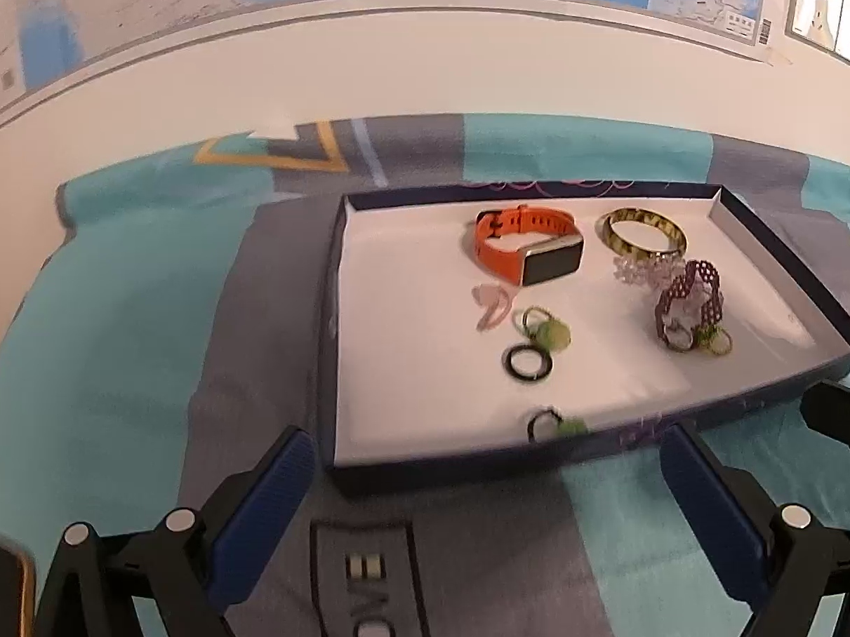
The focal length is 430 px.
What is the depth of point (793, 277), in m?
0.247
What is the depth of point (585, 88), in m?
0.344
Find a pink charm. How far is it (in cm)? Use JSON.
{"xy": [495, 298], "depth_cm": 23.4}
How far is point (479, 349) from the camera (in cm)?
20.9
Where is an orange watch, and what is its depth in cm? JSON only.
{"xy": [535, 263], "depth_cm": 23.5}
